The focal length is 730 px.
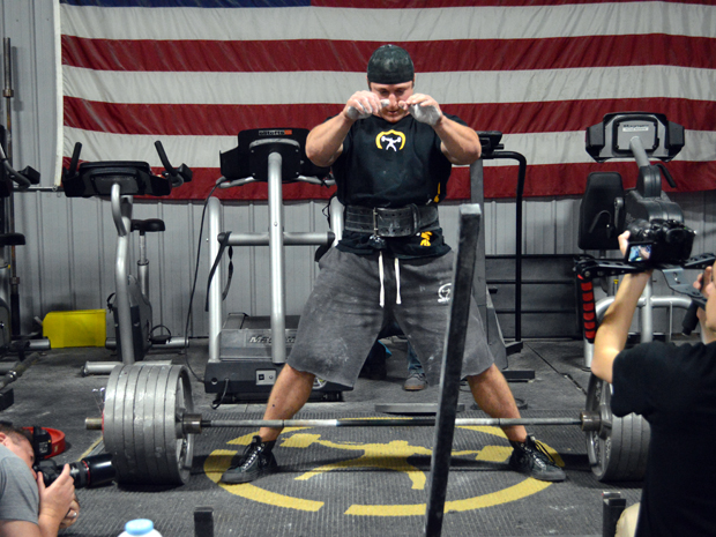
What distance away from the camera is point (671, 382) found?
3.98 feet

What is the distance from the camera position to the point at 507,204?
5.29 metres

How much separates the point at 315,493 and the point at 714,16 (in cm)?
438

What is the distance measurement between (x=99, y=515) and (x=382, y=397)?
1.77 metres

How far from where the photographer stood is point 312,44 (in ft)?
16.3

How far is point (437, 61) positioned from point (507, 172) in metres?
0.90

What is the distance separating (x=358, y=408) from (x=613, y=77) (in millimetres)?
2989

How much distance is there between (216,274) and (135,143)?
157 cm

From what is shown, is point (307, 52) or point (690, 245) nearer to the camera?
point (690, 245)

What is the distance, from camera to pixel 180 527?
228cm

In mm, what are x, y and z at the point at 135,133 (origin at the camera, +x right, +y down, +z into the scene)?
(-1511, -918, 4970)

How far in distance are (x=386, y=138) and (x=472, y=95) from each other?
8.72 feet

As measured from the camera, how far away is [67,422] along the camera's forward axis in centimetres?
345

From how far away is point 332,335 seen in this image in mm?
2537

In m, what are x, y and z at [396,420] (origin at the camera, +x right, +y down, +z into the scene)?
(0.13, 0.52, 2.51)

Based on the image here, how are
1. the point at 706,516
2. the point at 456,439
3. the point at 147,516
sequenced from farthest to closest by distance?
1. the point at 456,439
2. the point at 147,516
3. the point at 706,516

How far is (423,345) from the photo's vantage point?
8.39 ft

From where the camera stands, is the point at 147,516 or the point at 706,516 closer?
the point at 706,516

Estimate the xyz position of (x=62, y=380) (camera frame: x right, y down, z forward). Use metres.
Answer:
(-1.71, 0.65, 4.24)

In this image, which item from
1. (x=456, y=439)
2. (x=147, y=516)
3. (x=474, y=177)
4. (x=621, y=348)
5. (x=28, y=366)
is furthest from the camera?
(x=28, y=366)

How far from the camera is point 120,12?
4.92 metres

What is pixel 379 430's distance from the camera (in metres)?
3.26
